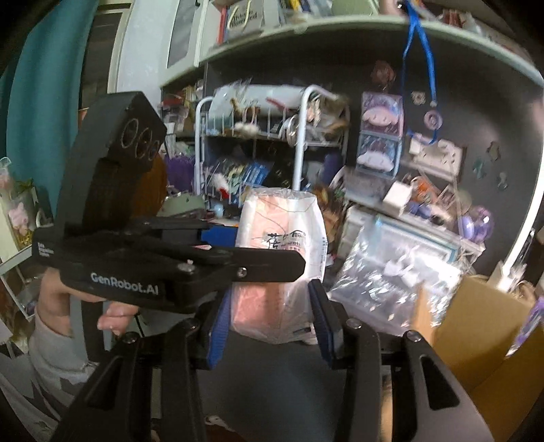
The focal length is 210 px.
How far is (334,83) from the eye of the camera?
456 millimetres

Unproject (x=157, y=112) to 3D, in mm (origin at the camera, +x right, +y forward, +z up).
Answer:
(-541, 769, 561)

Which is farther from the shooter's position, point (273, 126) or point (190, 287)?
point (273, 126)

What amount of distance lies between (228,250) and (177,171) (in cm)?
69.0

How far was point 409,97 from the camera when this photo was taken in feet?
1.203

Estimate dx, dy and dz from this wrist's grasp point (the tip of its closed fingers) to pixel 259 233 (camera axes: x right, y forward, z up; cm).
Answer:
(-0.9, 1.2, 3.4)

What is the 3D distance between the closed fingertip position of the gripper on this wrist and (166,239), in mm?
84

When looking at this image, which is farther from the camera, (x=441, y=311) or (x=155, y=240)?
(x=441, y=311)

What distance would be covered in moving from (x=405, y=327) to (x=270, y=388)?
243mm

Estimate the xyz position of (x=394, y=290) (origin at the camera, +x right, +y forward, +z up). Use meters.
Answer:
(0.218, 0.310, -0.107)

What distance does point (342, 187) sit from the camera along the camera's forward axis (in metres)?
0.434

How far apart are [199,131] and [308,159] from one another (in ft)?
1.100

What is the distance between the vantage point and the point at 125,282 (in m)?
0.062

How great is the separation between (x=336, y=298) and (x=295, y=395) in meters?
0.188

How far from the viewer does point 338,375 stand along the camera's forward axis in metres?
0.223

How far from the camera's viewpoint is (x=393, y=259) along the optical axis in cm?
33.1

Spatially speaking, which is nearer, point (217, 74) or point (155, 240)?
point (155, 240)

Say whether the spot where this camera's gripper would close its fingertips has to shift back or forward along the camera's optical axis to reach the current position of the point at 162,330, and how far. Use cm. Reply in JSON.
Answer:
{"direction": "forward", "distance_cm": 13.8}

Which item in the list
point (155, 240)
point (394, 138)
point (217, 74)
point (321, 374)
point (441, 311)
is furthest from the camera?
point (217, 74)

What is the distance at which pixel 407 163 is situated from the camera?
44.8cm

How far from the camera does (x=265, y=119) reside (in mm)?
394

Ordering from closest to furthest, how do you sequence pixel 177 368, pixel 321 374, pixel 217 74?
pixel 177 368
pixel 321 374
pixel 217 74

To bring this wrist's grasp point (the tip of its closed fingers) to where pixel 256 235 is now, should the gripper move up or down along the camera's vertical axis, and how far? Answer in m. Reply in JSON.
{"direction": "up", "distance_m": 0.032}

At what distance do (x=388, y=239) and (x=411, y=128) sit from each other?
1.035 feet

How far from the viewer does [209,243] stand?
0.151 metres

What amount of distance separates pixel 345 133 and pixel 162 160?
1.567ft

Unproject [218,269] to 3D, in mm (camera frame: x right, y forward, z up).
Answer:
(-23, 87, -17)
